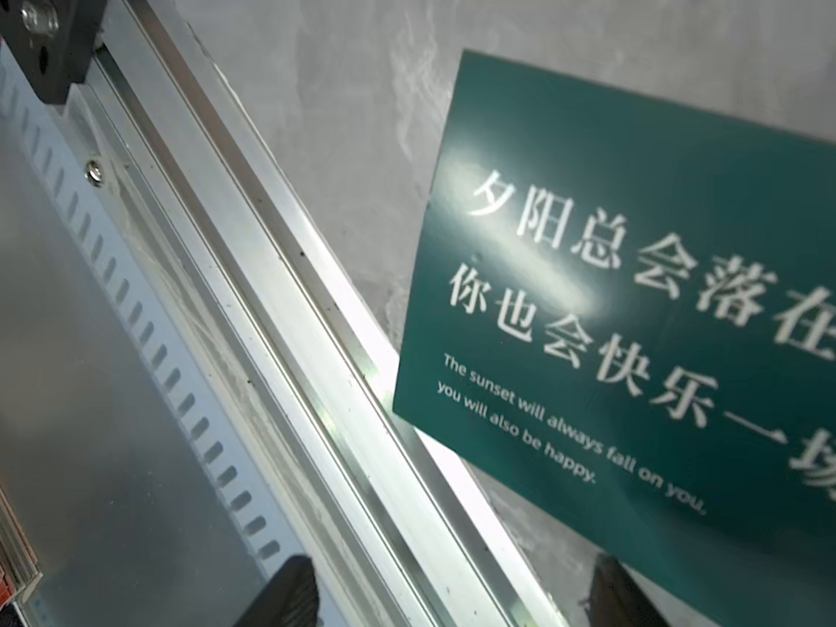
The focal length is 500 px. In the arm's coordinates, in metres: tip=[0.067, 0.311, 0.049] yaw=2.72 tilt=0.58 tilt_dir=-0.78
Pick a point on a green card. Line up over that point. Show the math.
Green card: pixel (811, 363)
Where the gripper would land: (530, 477)
Offset right in the image ≈ 0.052 m
Offset up in the image ≈ 0.040 m
Image right, in the arm's axes = (cos(yaw), sin(yaw)) = (cos(2.72), sin(2.72)) = (-0.912, 0.409)
Image up, in the arm's axes = (-sin(yaw), cos(yaw)) = (-0.409, -0.912)
Move = offset right × image right + offset up × image up = 0.052 × (-0.912, 0.409) + 0.040 × (-0.409, -0.912) = (-0.064, -0.015) m
Target = tip + move = (0.067, 0.311) + (-0.064, -0.015) = (0.003, 0.296) m
Length of the move = √((-0.064)² + (-0.015)²) = 0.066 m
Already lined up (within 0.02 m)? 0.066 ≥ 0.02, so no
